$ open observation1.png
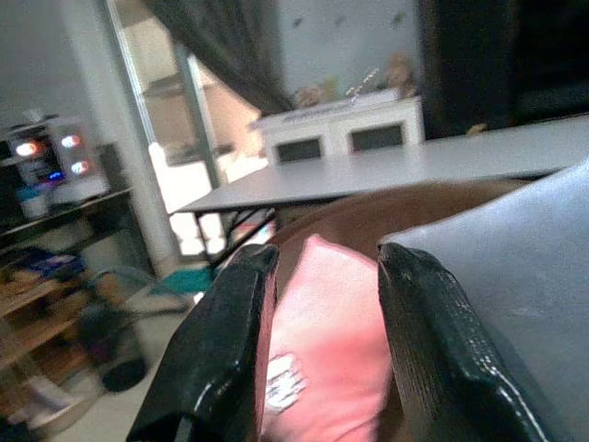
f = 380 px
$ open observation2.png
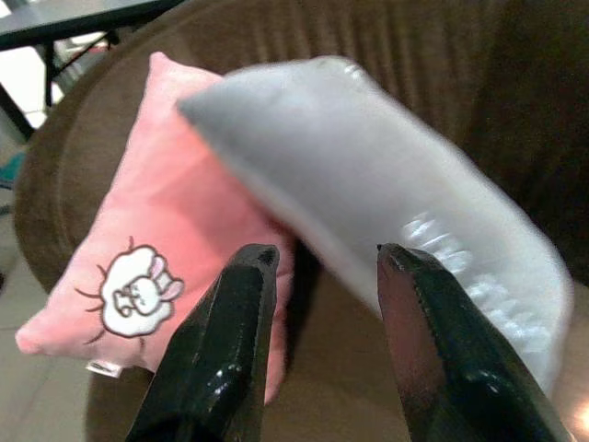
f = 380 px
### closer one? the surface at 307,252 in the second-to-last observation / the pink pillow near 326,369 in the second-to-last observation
The pink pillow near 326,369 in the second-to-last observation

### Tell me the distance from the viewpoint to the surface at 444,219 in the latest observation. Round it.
~0.29 m

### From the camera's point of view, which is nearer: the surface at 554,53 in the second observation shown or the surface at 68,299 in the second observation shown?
The surface at 68,299 in the second observation shown

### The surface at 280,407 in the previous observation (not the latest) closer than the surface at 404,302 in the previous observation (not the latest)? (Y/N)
N

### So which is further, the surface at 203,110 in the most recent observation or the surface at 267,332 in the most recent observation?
The surface at 203,110 in the most recent observation

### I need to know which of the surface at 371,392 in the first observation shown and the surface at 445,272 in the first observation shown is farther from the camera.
The surface at 371,392 in the first observation shown

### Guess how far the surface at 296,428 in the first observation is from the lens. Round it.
~0.55 m

